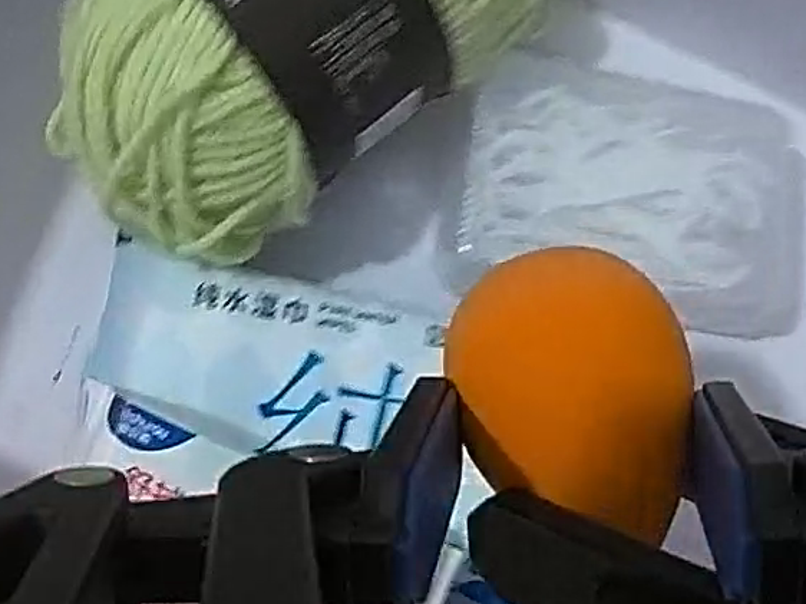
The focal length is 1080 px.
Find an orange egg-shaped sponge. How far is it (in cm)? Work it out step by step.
Location: (565, 357)
Endpoints: (535, 492), (617, 258)
Apparent size = sqrt((617 - 535)^2 + (492 - 258)^2) = 248 px
Real size ≈ 3.6 cm
Distance = focal length * real size / apparent size = 1080 * 3.6 / 248 = 15.7 cm
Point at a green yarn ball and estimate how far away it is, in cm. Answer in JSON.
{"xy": [167, 111], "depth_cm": 19.9}
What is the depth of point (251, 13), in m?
0.205
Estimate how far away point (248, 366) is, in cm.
23.5
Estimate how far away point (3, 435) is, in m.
0.226
